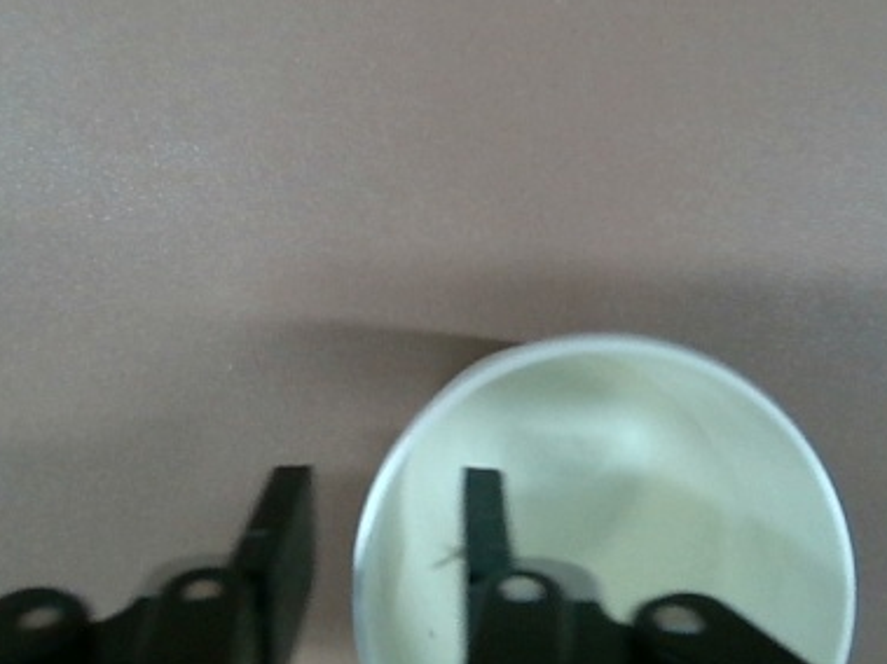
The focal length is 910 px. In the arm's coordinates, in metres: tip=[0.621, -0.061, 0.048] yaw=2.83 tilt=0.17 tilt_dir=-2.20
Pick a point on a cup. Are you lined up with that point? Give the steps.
Cup: pixel (654, 468)
Going straight down, the gripper lands at: (383, 553)
Gap right in the image ≈ 0.060 m
Gap up in the image ≈ 0.006 m
Image right, in the arm's axes = (cos(yaw), sin(yaw)) = (cos(2.83), sin(2.83)) = (-0.952, 0.307)
Image up, in the arm's axes = (-sin(yaw), cos(yaw)) = (-0.307, -0.952)
Move = gap right · image right + gap up · image up = 0.060 · (-0.952, 0.307) + 0.006 · (-0.307, -0.952) = (-0.059, 0.013) m
Goal = tip + move = (0.621, -0.061) + (-0.059, 0.013) = (0.562, -0.048) m
Length of the move = √((-0.059)² + 0.013²) = 0.060 m
Lined up (within 0.02 m)? 0.060 ≥ 0.02, so no
